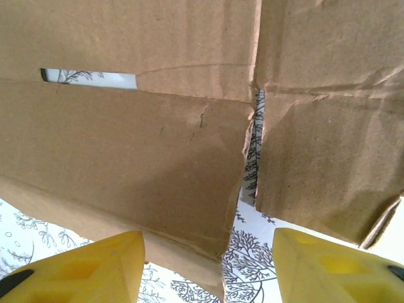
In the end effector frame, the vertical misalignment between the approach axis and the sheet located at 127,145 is 28 mm up.
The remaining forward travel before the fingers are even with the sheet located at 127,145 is 27 mm.
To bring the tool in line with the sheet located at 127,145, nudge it left.
